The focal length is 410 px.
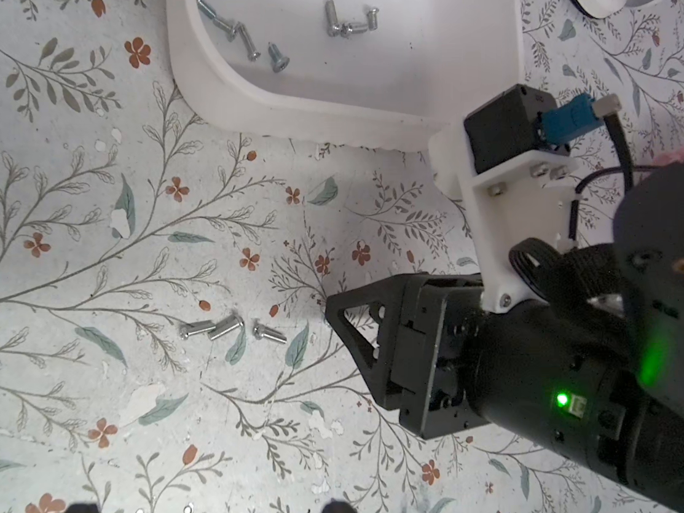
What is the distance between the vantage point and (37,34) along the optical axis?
196mm

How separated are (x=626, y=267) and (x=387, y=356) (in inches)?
4.39

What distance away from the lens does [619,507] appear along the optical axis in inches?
19.35

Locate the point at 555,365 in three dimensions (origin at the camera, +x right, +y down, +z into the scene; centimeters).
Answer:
(8.1, 4.2, 19.7)

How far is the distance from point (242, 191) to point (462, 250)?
0.659ft

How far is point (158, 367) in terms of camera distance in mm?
217

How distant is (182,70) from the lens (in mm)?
221

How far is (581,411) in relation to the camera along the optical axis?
18.7cm

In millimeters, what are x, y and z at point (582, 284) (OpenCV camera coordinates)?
(90, 12, 201)

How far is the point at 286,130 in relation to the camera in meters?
0.26

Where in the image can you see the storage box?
[345, 97]

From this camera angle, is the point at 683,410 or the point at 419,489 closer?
the point at 683,410

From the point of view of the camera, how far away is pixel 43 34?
7.80 inches

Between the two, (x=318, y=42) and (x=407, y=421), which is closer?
(x=407, y=421)

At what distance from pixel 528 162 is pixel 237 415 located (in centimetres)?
19.4

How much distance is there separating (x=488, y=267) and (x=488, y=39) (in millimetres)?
206

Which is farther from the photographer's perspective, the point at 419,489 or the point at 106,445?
the point at 419,489

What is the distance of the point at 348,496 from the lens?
29.2cm
